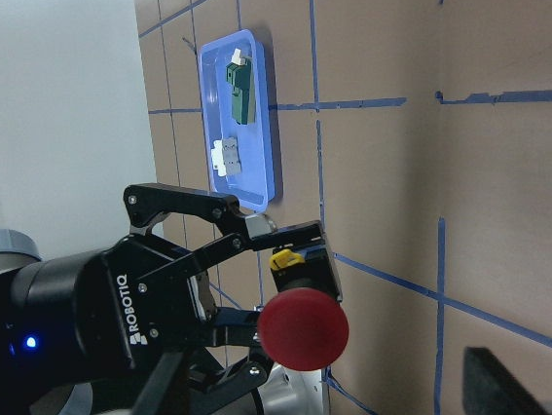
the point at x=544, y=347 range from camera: 44 centimeters
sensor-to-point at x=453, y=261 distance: 52 centimeters
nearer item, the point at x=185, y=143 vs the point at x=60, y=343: the point at x=60, y=343
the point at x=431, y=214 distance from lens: 54 centimeters
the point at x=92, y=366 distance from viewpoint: 23 centimeters
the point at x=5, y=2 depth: 163 centimeters
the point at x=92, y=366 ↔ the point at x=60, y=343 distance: 2 centimeters
